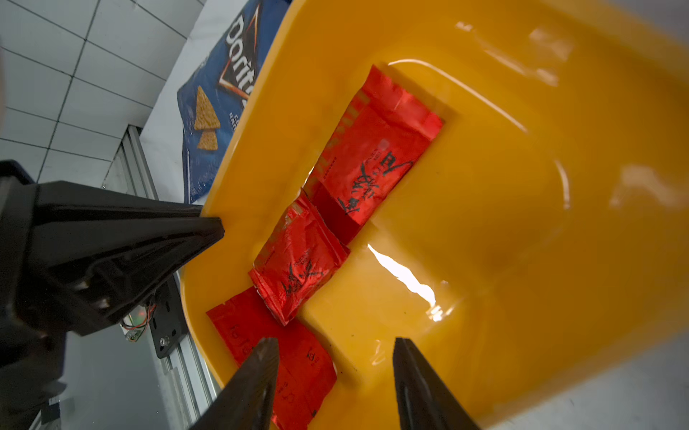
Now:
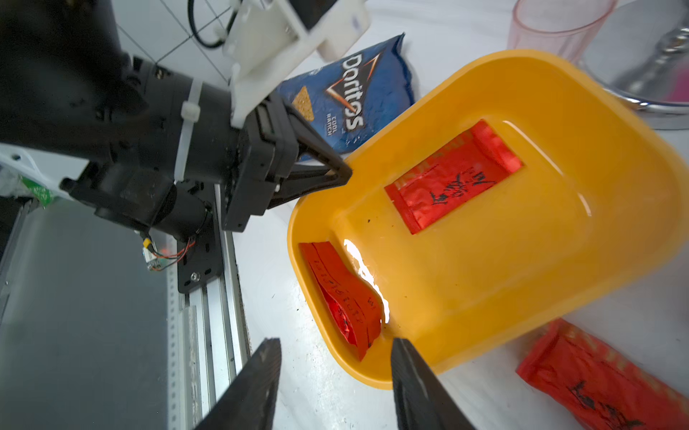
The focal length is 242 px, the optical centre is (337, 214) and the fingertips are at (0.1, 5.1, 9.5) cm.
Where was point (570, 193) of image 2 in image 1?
[533, 145]
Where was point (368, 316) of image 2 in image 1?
[306, 378]
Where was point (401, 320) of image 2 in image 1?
[355, 362]
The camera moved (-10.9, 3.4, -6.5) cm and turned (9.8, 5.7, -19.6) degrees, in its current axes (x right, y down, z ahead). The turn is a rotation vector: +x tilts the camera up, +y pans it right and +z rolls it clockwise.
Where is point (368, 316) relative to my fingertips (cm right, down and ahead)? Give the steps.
Same point in image 1: (306, 378)
Lens distortion: small
With the camera's turn undone = (306, 378) rotated by (-9.8, -5.7, 19.6) degrees = (204, 424)
Disparity in x = 204 - 368 = -164 px
Pixels from centre = 204 - 337 = -133 px
Depth = (focal length × move right - pixels from centre × move ahead) / disparity = (242 × (-10.9) - (-133) × (-6.5)) / (-164) = (-2637.8 - 864.5) / (-164) = -3502.3 / (-164) = 21.4 cm
Right of the camera ≈ 2.8 cm
Down from the camera ≈ 8.4 cm
From the fingertips = (right, down, depth) - fingertips = (2.8, 8.4, 21.4) - (0.1, 5.1, 9.5) = (2.7, 3.3, 11.9) cm
Is that point where the fingertips would close? no
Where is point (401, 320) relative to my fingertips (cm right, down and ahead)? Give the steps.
Same point in image 1: (355, 362)
Lens distortion: small
With the camera's turn undone = (355, 362) rotated by (-9.8, -5.7, 19.6) degrees = (266, 420)
Disparity in x = 266 - 401 = -135 px
Pixels from centre = 266 - 337 = -71 px
Depth = (focal length × move right - pixels from centre × move ahead) / disparity = (242 × (-10.9) - (-71) × (-6.5)) / (-135) = (-2637.8 - 461.5) / (-135) = -3099.3 / (-135) = 23.0 cm
Right of the camera ≈ 6.1 cm
Down from the camera ≈ 9.4 cm
From the fingertips = (right, down, depth) - fingertips = (6.1, 9.4, 23.0) - (0.1, 5.1, 9.5) = (6.0, 4.3, 13.5) cm
Is that point where the fingertips would close? no
